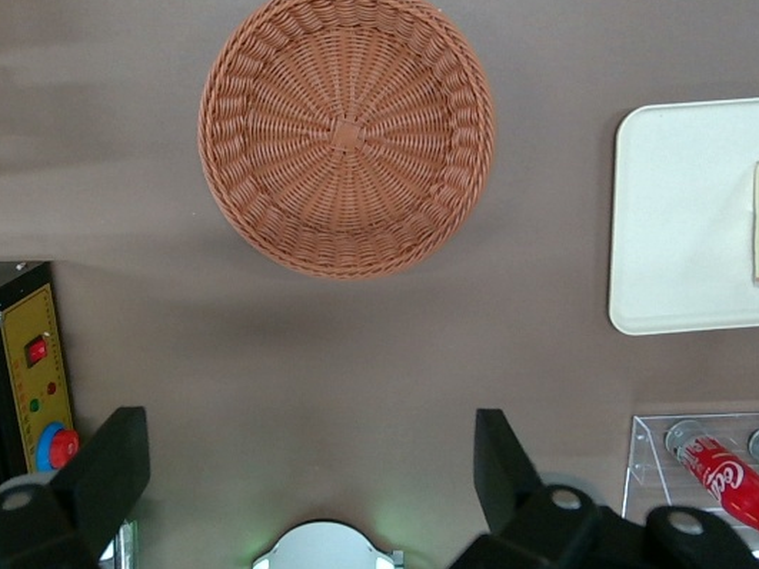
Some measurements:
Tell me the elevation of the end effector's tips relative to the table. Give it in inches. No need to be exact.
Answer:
About 18 inches
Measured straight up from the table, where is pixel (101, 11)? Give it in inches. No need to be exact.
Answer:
About 0 inches
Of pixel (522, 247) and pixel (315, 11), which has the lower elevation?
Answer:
Pixel (522, 247)
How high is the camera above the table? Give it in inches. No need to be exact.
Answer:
About 24 inches
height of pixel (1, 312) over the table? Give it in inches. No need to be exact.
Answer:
About 4 inches
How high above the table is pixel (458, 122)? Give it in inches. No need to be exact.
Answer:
About 1 inch
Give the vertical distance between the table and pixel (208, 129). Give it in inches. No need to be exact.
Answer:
About 2 inches
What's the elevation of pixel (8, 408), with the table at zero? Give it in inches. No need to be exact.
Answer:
About 5 inches
